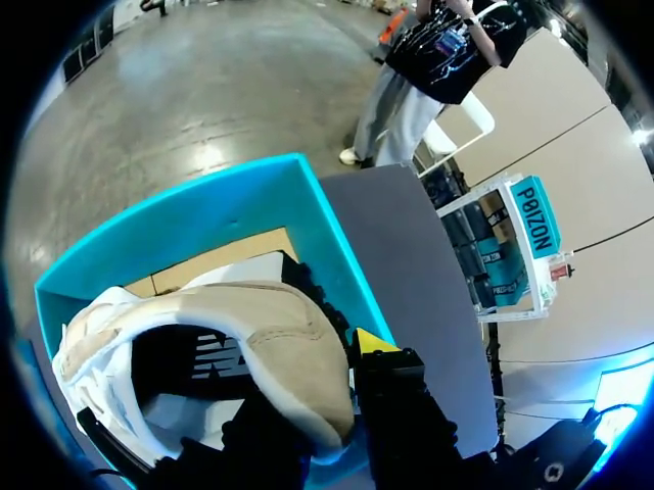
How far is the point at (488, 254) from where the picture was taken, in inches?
41.1

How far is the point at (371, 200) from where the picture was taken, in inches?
15.0

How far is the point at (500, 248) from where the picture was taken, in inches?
38.1

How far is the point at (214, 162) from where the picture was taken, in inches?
41.3

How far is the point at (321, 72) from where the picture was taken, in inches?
63.8

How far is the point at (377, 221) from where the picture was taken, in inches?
14.8

